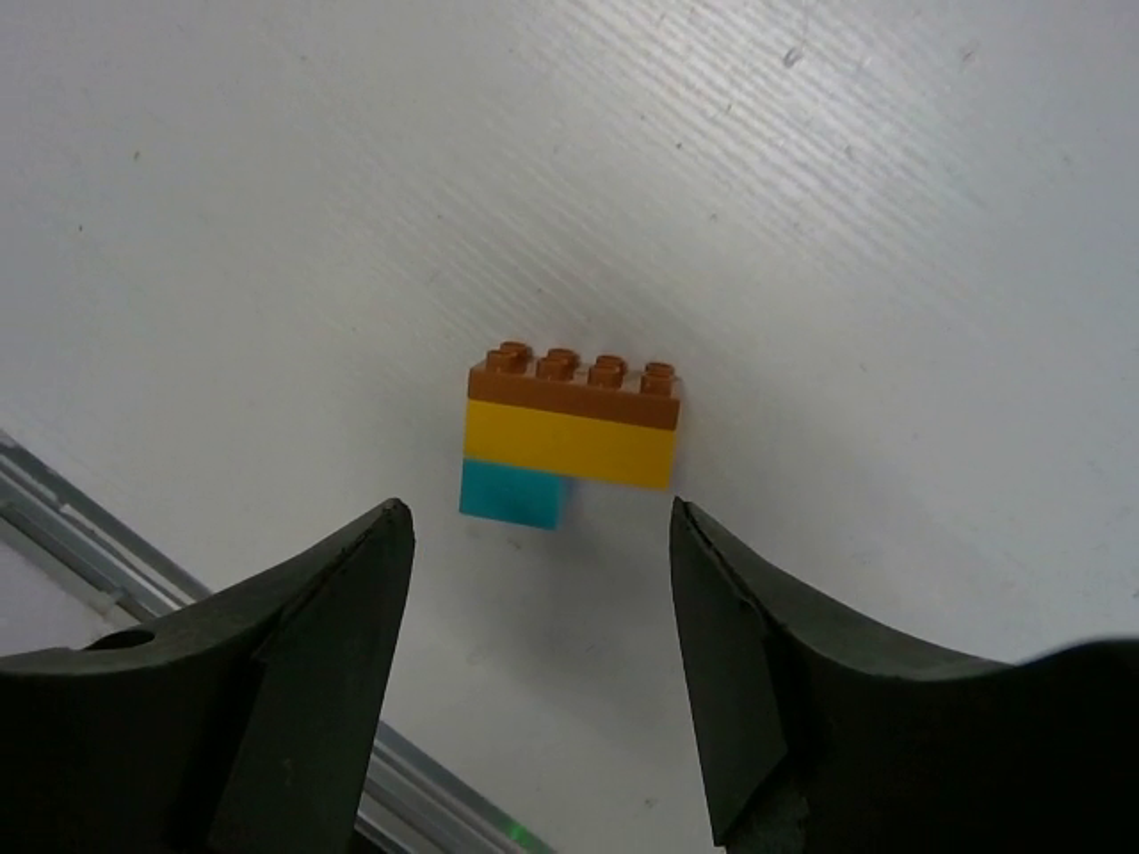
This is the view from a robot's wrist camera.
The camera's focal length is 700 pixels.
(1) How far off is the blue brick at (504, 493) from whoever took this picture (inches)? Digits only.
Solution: 8.6
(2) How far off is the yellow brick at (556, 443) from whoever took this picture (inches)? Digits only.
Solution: 8.3
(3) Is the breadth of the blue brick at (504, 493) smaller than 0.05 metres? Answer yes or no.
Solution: Yes
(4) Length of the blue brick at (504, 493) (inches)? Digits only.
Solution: 1.3
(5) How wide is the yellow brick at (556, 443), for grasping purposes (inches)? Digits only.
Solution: 0.7
